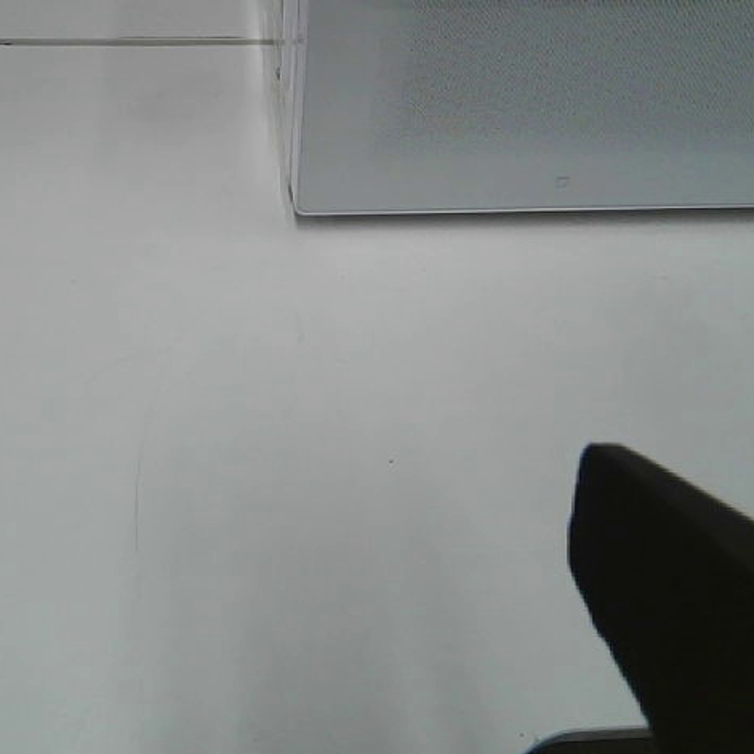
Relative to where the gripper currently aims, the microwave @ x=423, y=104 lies 9.7 centimeters right and 4.1 centimeters up.
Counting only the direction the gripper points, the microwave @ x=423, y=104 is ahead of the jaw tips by 38.8 centimeters.
